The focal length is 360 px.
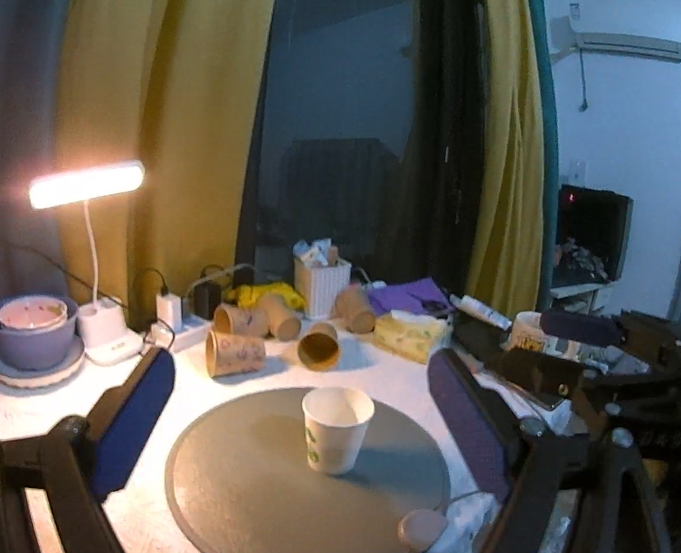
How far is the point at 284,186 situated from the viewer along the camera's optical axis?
2.718ft

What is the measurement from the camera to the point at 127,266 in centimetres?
52.5

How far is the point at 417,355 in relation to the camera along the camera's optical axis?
1.966ft

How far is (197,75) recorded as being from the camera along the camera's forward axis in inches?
19.17

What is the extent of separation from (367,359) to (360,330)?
98mm

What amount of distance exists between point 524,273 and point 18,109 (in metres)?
1.489

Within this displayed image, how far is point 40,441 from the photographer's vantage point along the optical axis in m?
0.057

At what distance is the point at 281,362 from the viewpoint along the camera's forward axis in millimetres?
574

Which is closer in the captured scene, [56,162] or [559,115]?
[56,162]

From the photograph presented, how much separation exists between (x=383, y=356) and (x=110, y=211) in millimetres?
526

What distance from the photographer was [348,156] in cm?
101.3

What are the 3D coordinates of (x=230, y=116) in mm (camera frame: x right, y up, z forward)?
(-190, 284, 557)

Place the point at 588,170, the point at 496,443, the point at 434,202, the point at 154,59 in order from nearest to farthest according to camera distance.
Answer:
the point at 496,443
the point at 154,59
the point at 434,202
the point at 588,170

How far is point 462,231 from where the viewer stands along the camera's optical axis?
1.269 m

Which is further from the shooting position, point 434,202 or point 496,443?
point 434,202

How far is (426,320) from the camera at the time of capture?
622mm

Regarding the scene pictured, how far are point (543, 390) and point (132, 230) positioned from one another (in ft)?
1.981

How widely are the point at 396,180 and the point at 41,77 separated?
1.168 metres

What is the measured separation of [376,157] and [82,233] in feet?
3.083

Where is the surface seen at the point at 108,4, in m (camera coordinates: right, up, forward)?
(-0.332, 0.404, 0.317)

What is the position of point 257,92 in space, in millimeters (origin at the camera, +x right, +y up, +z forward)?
(-144, 334, 563)

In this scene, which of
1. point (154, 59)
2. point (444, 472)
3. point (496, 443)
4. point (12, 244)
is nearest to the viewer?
point (496, 443)

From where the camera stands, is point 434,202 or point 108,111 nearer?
point 108,111
